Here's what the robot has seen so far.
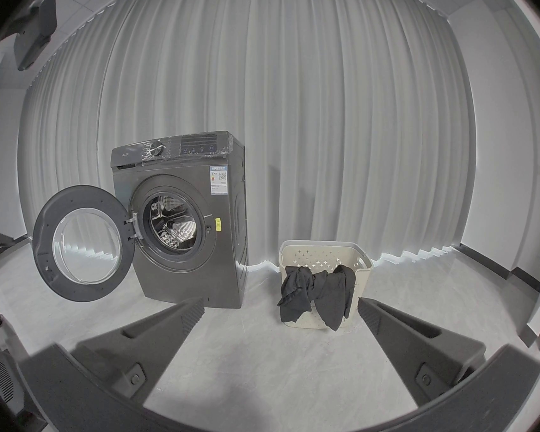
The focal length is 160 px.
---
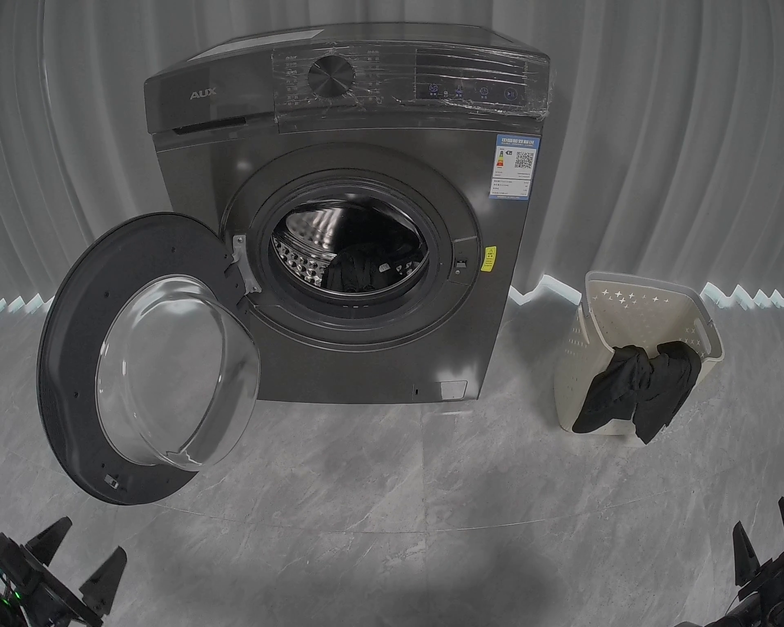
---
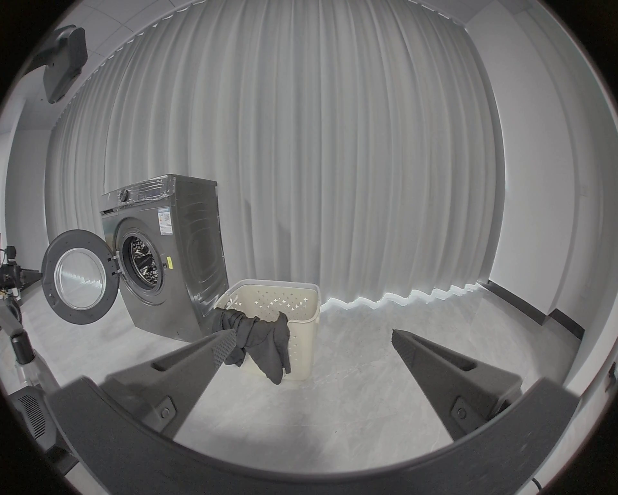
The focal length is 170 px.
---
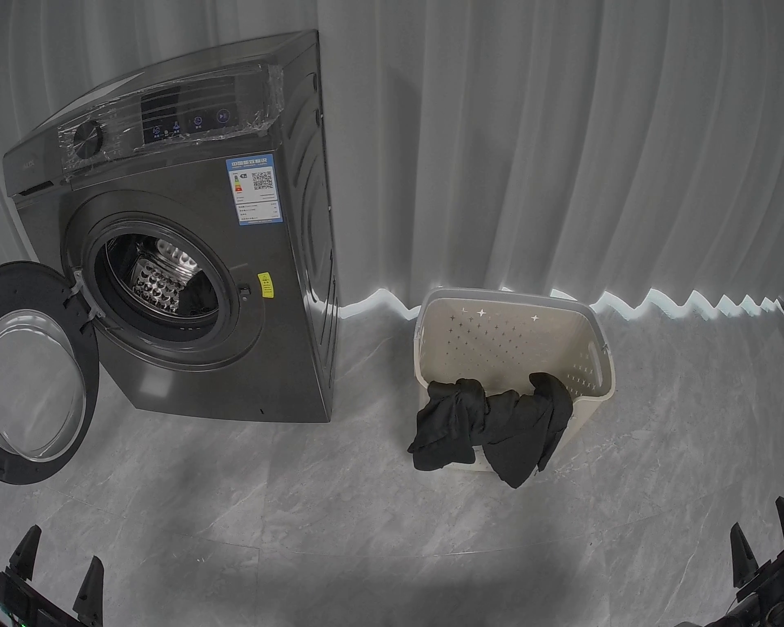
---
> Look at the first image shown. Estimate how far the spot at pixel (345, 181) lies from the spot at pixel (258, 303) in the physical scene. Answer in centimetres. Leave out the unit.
90.7
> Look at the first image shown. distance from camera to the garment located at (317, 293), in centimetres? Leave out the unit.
53.7
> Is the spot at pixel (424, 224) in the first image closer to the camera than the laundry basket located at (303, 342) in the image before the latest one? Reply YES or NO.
NO
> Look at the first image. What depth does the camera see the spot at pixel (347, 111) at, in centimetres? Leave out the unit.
85.6
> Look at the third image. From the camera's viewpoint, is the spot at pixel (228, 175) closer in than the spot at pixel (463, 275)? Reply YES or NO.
YES
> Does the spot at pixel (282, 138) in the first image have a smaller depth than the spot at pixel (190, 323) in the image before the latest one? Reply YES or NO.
NO
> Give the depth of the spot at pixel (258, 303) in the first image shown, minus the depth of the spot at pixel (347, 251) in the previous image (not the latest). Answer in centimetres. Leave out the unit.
-17.6
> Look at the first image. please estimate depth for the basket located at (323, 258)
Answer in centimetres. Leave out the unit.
80.7
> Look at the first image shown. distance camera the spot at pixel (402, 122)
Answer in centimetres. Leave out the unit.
85.5
